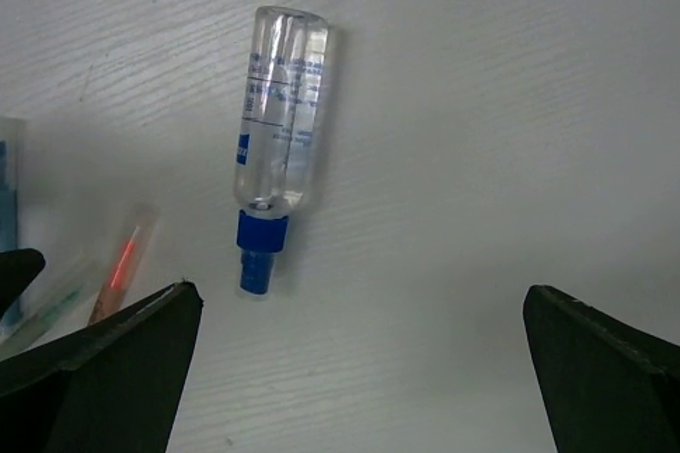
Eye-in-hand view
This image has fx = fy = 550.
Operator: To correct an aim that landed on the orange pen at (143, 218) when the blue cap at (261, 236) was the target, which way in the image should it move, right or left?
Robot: Right.
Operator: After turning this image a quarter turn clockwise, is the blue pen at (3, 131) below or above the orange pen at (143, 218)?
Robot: Above.
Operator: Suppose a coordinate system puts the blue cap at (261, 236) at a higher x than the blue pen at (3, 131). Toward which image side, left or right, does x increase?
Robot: Right.
